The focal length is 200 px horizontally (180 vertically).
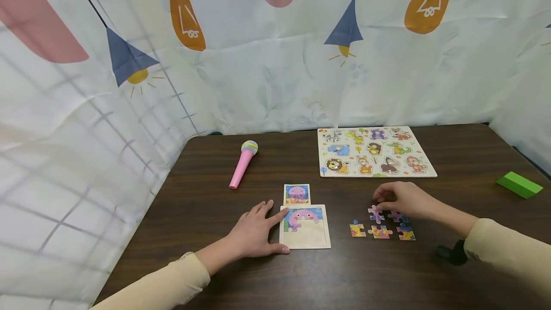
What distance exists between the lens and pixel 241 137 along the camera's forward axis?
0.723m

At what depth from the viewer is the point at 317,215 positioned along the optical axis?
472mm

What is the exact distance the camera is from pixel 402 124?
686 millimetres

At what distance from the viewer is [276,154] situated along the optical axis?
63.3 centimetres

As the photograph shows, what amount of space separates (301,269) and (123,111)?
21.37 inches

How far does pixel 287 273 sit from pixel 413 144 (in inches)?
20.82

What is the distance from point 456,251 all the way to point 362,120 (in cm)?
46.4

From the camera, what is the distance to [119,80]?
0.455 meters

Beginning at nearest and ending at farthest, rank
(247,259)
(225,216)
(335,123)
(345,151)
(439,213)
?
(439,213), (247,259), (225,216), (345,151), (335,123)

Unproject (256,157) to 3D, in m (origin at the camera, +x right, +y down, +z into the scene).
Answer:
(-0.086, 0.009, 0.629)

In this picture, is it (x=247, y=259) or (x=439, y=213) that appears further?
(x=247, y=259)

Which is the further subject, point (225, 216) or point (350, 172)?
point (350, 172)

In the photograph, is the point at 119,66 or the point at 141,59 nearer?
the point at 119,66

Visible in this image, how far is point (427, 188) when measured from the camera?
50.1 centimetres

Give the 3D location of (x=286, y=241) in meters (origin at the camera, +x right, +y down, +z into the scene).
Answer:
(0.005, 0.210, 0.435)

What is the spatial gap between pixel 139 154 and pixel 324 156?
1.631 ft

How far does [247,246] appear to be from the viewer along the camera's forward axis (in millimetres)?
354

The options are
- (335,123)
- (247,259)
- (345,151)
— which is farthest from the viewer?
(335,123)

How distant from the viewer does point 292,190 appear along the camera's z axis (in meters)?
0.533

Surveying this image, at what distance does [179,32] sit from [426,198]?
0.686 metres

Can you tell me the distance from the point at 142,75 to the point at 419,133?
0.827 m

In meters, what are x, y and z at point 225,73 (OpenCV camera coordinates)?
(-0.152, -0.238, 0.525)

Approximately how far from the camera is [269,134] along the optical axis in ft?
2.394
